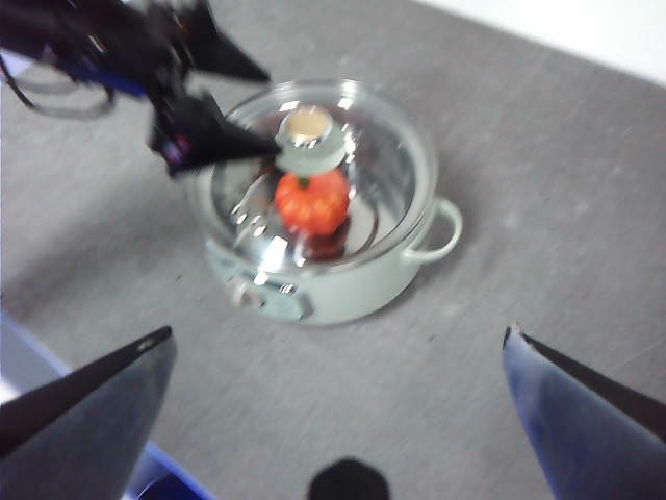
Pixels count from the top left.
Question: Okay so which is closer to the fingers, the lid at 385,158 or the pot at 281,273? Use a full sentence.
Answer: Of the lid at 385,158 and the pot, the one with less distance to the fingertips is the pot.

Question: How far are the fingers' ends from the orange pumpkin? Use a full sentence.
Answer: The Euclidean distance from the gripper fingertips to the orange pumpkin is 13.8 inches.

